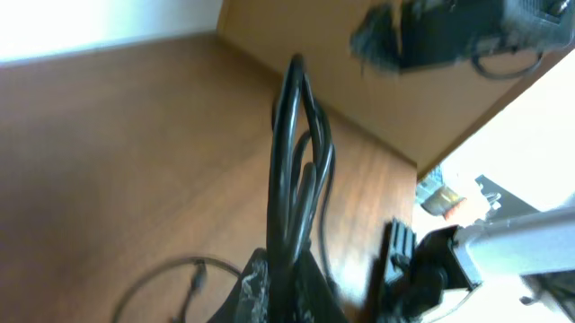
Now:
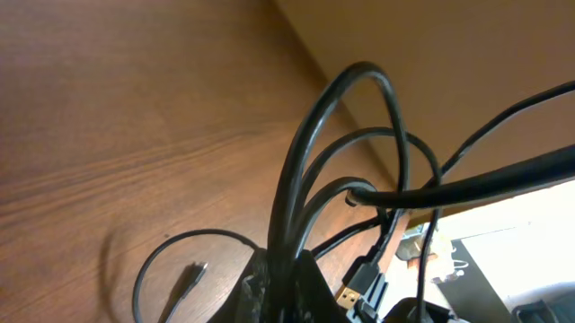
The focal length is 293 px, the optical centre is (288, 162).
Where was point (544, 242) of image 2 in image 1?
[560, 145]
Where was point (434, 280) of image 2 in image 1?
[476, 222]
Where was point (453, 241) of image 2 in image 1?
[477, 180]
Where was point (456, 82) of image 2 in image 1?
hidden
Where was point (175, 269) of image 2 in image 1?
[231, 283]
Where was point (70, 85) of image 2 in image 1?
[93, 175]
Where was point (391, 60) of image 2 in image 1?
[341, 45]
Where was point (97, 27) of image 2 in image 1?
[93, 122]
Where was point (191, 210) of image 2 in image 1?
[225, 234]
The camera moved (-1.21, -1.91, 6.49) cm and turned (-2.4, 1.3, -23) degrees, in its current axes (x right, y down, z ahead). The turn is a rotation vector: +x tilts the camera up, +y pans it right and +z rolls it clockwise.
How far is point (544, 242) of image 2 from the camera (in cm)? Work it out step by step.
In image 1: (560, 145)
Lens distortion: small
Without the rotation = (560, 145) rotated by (2.4, -1.3, 23) degrees = (535, 237)
Shift in x = 535 − 544 = -9 px, too small to triangulate
Depth by eye ≈ 206.3 cm
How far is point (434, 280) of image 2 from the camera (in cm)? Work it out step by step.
In image 1: (476, 222)
Lens distortion: small
Without the rotation = (476, 222) rotated by (2.4, -1.3, 23) degrees = (430, 274)
Shift in y = 274 − 280 = -6 px, too small to triangulate
Depth by eye ≈ 261.0 cm
